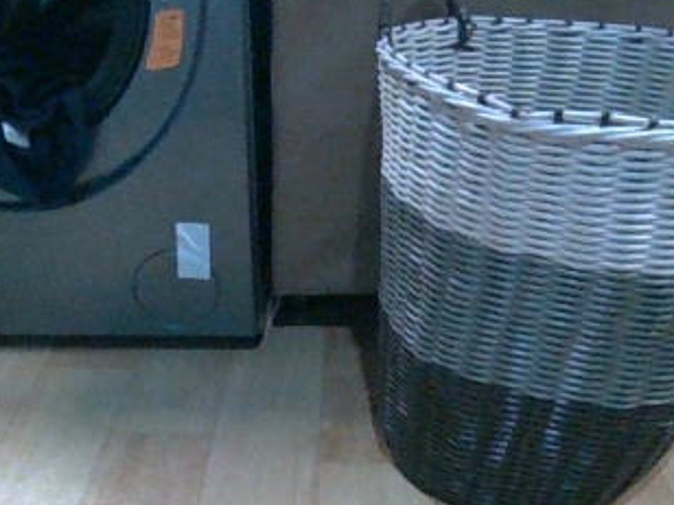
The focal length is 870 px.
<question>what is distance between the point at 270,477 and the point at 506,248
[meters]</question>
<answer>That's roughly 0.380 meters.</answer>
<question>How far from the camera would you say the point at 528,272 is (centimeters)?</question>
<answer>That's 78.6 centimeters.</answer>
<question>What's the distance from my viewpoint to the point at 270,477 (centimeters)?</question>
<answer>Maybe 95.7 centimeters.</answer>
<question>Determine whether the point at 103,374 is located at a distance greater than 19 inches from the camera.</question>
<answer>yes</answer>
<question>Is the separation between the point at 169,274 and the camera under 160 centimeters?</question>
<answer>yes</answer>
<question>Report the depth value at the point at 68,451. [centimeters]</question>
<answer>98.5 centimeters from the camera.</answer>
